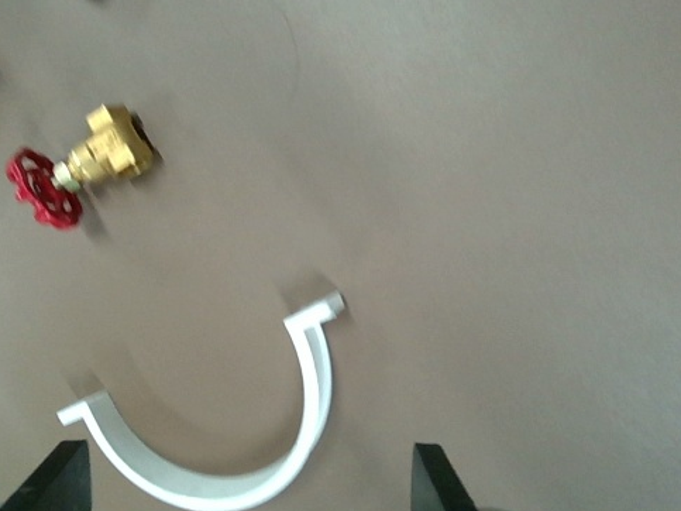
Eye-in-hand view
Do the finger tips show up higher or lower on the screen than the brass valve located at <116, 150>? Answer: lower
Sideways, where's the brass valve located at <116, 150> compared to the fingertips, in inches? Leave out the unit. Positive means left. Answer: 3.2
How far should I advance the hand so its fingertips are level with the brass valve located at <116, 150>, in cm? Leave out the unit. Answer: 14.3
